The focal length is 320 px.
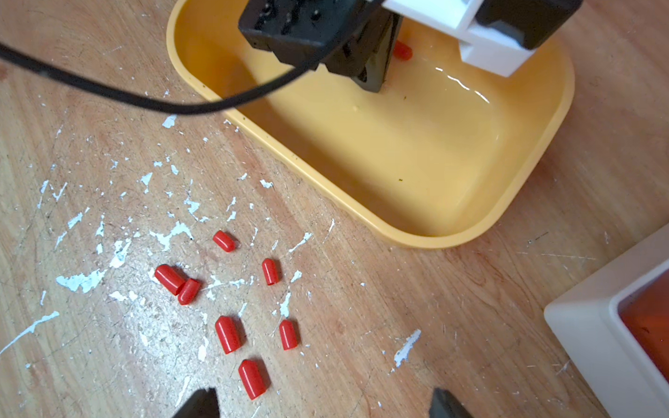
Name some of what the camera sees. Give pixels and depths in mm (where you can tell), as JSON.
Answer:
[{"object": "white square bin", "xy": [596, 345], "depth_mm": 172}, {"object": "yellow storage box", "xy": [426, 240]}]

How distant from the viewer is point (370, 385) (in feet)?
0.684

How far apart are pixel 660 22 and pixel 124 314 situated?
49.4 cm

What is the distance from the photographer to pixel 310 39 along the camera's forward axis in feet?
0.553

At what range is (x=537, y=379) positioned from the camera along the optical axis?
206 mm

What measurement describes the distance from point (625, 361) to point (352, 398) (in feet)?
0.495

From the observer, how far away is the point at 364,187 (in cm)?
25.0

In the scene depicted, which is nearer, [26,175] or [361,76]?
[361,76]

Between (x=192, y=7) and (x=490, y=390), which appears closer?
(x=490, y=390)

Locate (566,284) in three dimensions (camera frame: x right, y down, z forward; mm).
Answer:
(164, 51, 223)

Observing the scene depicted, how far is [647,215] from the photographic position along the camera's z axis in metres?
0.236

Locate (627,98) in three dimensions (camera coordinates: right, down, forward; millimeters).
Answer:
(238, -83, 265)

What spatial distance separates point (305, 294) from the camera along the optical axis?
0.228 m

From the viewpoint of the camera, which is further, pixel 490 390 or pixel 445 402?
pixel 490 390

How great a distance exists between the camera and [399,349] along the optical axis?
21.5 centimetres

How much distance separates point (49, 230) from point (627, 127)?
46.9cm

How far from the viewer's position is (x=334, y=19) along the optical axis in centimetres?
16.5

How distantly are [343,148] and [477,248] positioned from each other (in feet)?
0.411
